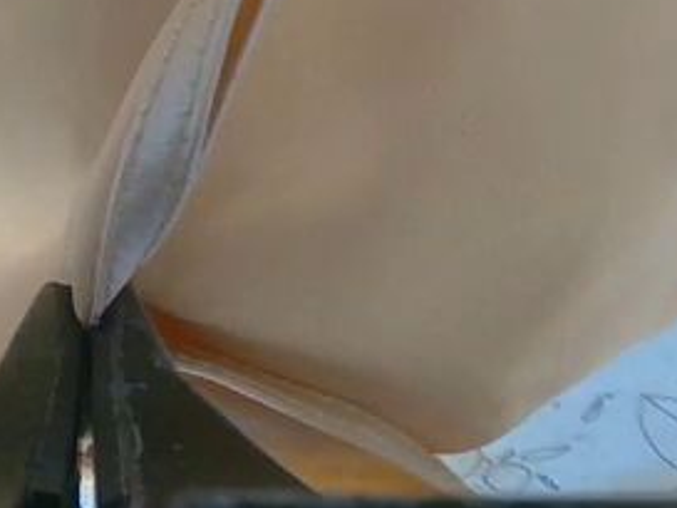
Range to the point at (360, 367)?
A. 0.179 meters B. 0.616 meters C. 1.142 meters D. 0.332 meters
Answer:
A.
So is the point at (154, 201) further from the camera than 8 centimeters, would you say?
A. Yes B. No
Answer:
A.
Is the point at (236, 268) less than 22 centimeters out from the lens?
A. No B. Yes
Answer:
B.
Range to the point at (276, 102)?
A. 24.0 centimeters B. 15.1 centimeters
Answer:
B.
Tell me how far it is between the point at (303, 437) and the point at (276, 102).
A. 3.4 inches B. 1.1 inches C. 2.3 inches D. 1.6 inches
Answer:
C.
